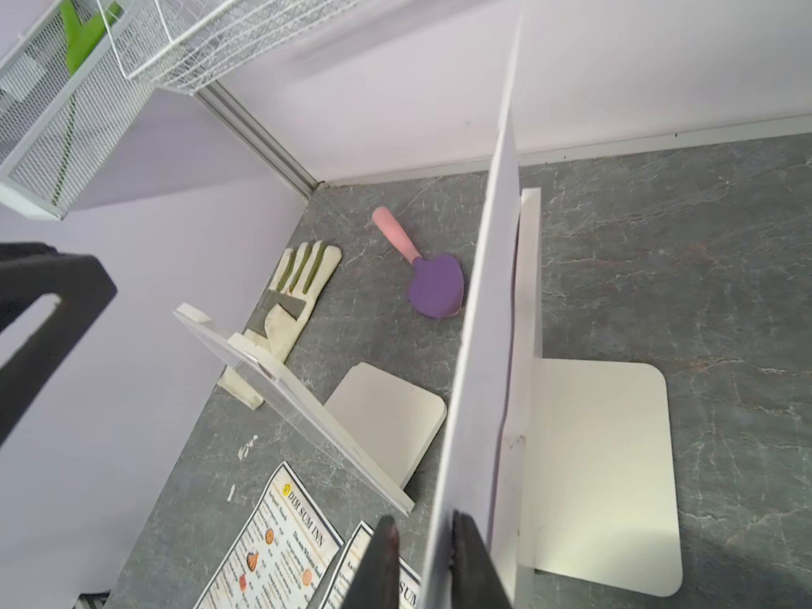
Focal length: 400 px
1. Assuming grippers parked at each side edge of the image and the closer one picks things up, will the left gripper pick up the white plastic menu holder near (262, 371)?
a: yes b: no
a: yes
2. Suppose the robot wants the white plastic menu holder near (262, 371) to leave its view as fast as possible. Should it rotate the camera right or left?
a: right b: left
a: right
